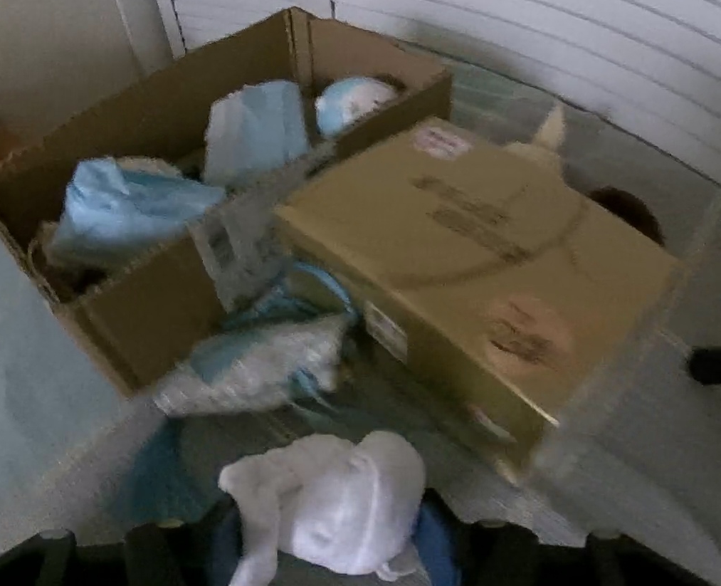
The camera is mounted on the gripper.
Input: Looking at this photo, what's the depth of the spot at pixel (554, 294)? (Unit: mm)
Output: 164 millimeters
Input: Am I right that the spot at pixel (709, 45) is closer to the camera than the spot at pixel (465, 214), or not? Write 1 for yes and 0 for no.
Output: 0
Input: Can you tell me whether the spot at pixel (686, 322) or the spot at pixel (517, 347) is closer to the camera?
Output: The spot at pixel (517, 347)
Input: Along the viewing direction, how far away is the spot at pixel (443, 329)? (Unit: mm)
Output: 160 millimeters
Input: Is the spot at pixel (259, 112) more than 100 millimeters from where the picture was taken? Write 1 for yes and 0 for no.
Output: 1
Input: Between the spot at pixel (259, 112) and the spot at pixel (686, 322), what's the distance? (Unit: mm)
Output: 246 millimeters
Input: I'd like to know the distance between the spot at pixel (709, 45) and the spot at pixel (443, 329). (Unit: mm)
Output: 282 millimeters
